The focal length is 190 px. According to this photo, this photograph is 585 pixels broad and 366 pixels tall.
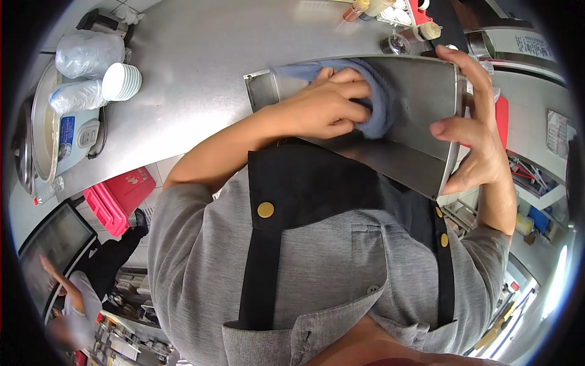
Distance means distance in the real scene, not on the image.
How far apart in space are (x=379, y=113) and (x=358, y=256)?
0.167 metres

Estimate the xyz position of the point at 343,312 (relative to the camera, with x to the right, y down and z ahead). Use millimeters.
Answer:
(32, 89, 104)

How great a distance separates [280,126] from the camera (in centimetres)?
24.6

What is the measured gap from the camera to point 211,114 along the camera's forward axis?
464 millimetres

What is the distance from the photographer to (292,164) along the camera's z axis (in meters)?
0.197

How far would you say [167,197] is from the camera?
0.720ft

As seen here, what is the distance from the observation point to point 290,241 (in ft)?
0.510

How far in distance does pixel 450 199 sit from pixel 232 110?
9.066 ft

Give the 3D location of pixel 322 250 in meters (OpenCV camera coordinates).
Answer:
(0.022, 0.056, 0.149)

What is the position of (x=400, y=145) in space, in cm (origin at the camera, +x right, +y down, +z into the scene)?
(17.1, -6.2, 27.1)

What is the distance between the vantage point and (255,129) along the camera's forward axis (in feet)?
0.834

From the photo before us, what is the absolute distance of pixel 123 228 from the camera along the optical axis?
2.578 feet

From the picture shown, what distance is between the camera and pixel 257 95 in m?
0.436

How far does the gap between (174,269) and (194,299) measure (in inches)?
1.53

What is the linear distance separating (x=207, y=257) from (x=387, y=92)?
280mm

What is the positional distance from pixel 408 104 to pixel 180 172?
0.343m

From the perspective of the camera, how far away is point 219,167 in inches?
9.83

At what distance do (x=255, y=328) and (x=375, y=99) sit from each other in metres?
0.263
